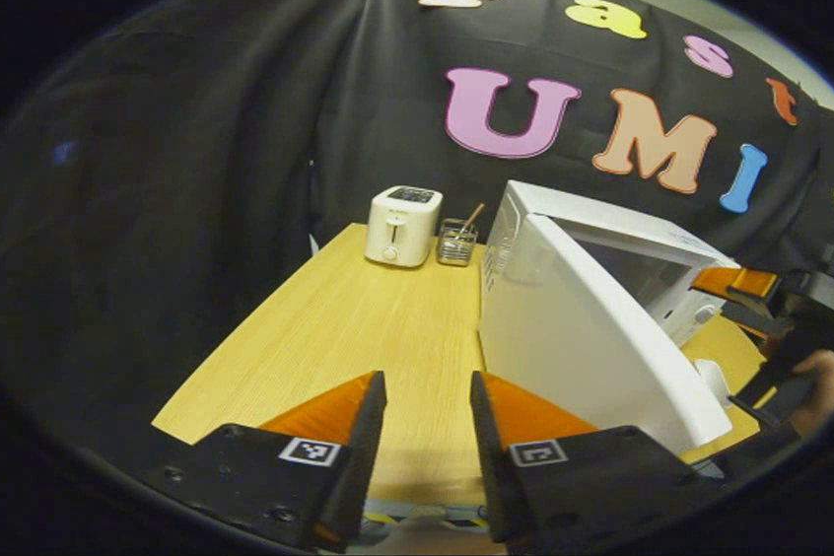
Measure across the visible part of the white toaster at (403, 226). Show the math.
True size ~ 12.5 cm
Edge pixels: (367, 220), (433, 231)
Size in pixels = sqrt((433 - 367)**2 + (231 - 220)**2) = 67 px
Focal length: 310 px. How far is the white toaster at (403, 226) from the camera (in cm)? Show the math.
Depth = focal length * true size / size in pixels = 310 * 12.5 / 67 = 57.8 cm
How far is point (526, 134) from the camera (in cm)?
65.7
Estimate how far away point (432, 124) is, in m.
0.681
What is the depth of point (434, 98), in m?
0.651
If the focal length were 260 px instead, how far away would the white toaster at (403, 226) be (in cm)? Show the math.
Depth = focal length * true size / size in pixels = 260 * 12.5 / 67 = 48.5 cm
